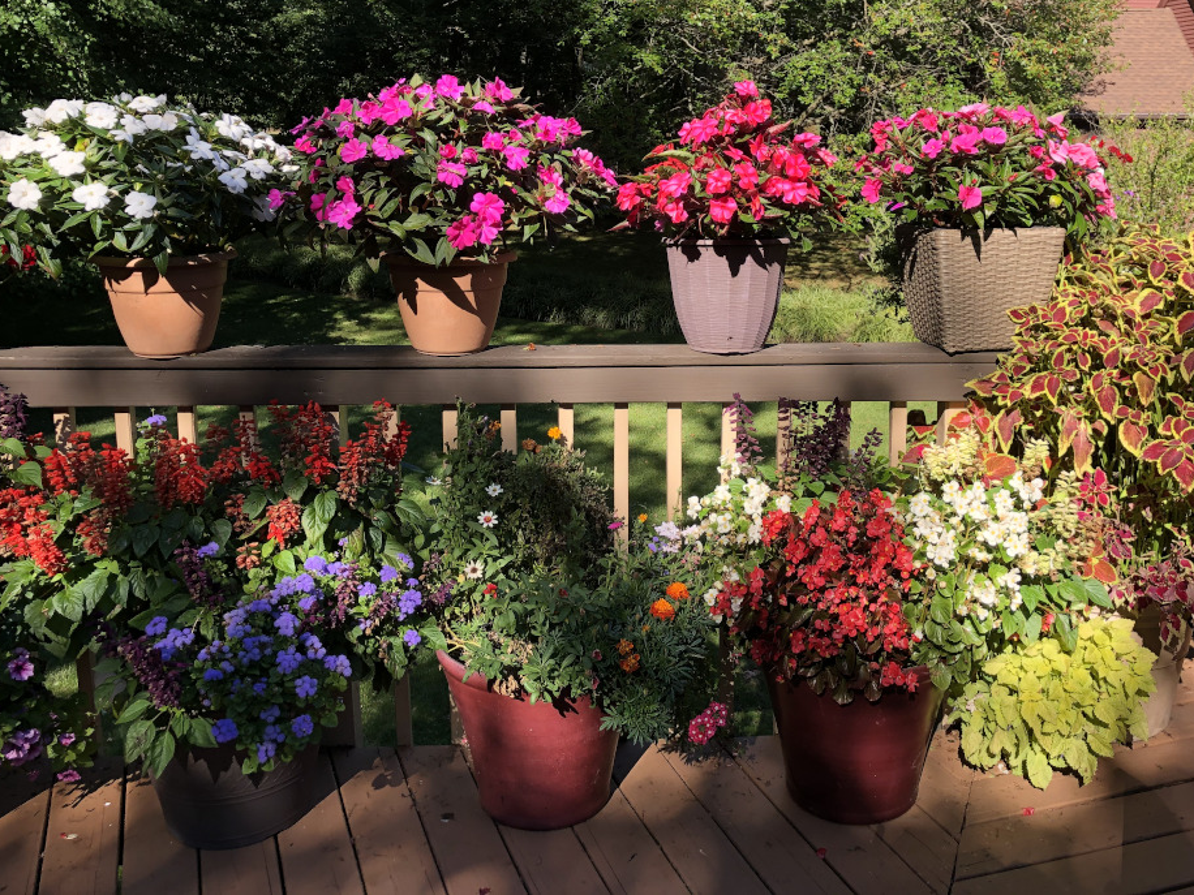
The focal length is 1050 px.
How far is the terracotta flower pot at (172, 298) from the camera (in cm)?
253.7
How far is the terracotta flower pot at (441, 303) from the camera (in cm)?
260.7
